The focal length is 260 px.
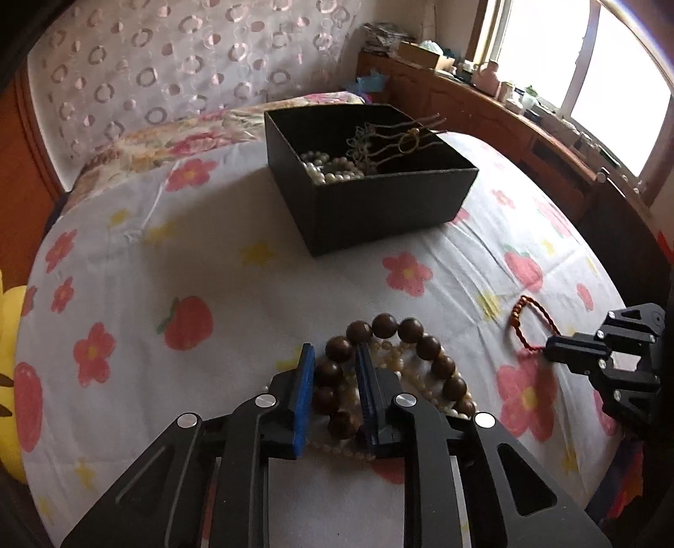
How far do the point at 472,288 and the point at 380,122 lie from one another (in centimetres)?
18.2

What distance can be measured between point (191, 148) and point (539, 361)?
105.8cm

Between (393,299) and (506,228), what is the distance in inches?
6.48

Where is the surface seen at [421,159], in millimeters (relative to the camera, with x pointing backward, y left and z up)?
(-196, -73, 110)

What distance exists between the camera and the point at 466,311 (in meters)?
0.16

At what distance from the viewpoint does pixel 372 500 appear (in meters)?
0.09

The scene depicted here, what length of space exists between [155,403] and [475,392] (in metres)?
0.18

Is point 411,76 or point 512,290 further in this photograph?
point 411,76

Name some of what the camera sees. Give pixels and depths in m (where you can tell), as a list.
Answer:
- curtain (169, 72)
- brown wooden bead bracelet (426, 345)
- wooden cabinet (506, 114): 0.867 m
- pearl strand (421, 382)
- black box (370, 198): 0.140 m

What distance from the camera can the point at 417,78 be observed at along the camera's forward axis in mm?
1195

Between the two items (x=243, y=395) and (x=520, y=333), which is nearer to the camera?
(x=243, y=395)

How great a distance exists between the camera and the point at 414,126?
0.634ft

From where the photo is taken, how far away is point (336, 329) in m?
0.14

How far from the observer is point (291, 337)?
0.14m

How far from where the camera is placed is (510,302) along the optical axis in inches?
6.52

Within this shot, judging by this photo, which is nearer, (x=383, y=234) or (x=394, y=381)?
(x=394, y=381)

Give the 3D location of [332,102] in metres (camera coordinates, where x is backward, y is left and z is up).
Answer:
(-0.996, 0.020, 0.864)

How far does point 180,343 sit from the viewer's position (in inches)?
4.92
